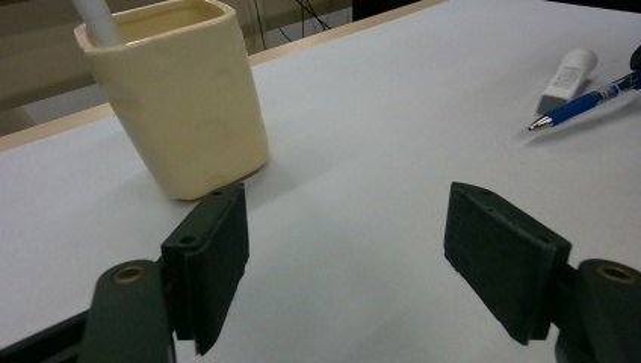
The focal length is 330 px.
Operator: I need the actual distance from the surface at x=80, y=76 to the surface at x=507, y=316, not the on-screen one. [centimeters] Answer in JSON.
Robot: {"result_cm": 168.6}
Operator: Give a pixel on the cream pen cup, and its distance along the optical axis in centimeters. Answer in JSON.
Robot: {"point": [177, 97], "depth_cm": 18.2}
